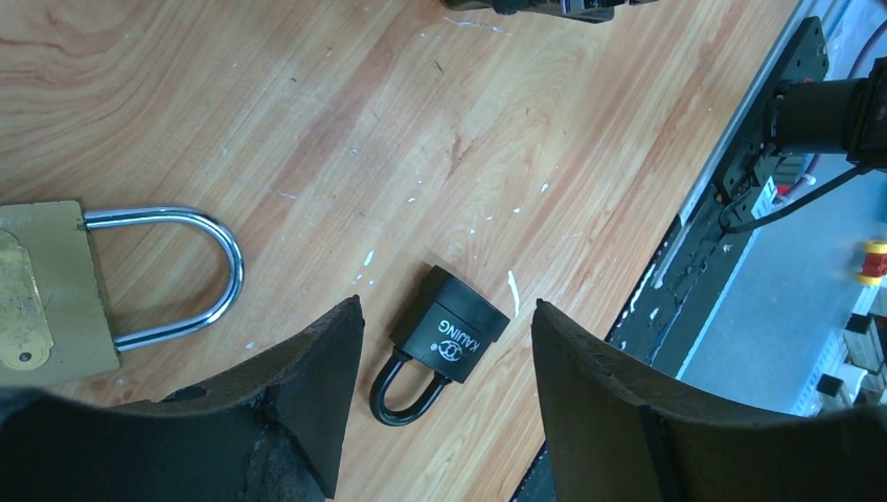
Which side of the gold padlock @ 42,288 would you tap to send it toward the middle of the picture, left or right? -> Left.
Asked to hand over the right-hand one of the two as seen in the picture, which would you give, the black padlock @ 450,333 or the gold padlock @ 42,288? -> The black padlock.
